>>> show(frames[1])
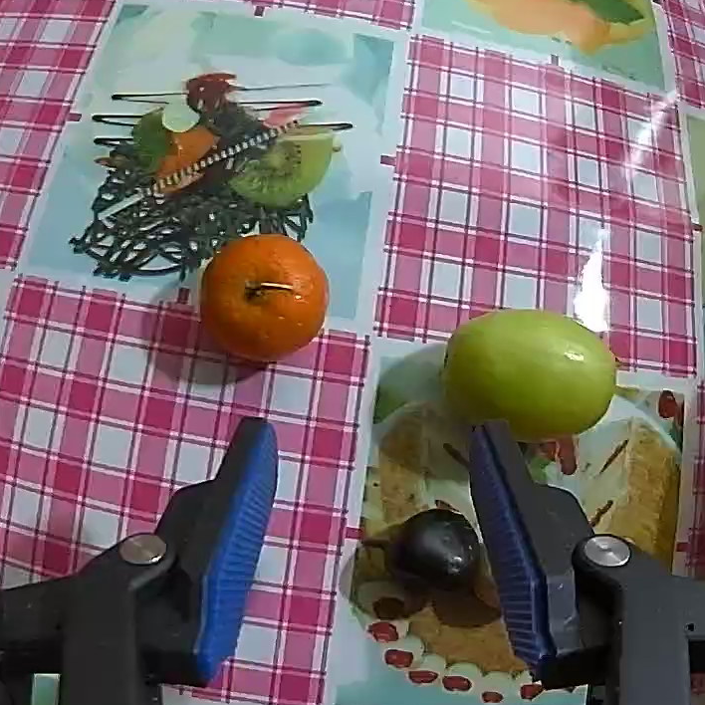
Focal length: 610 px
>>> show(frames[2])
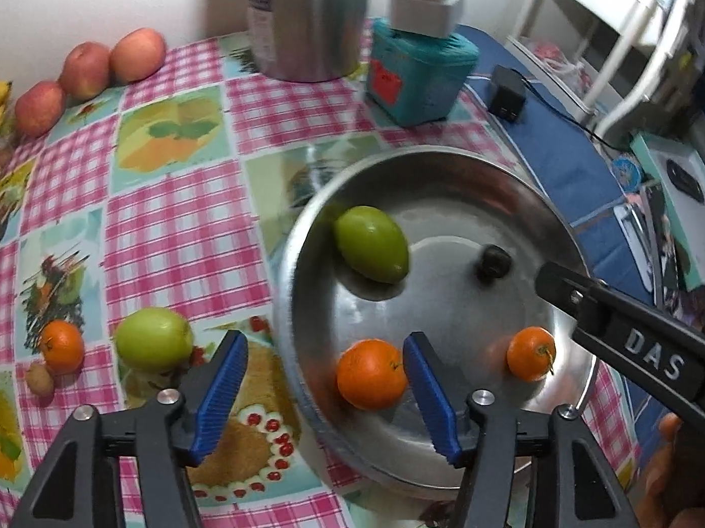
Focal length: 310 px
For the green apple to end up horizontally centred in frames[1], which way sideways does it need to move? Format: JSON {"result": "left"}
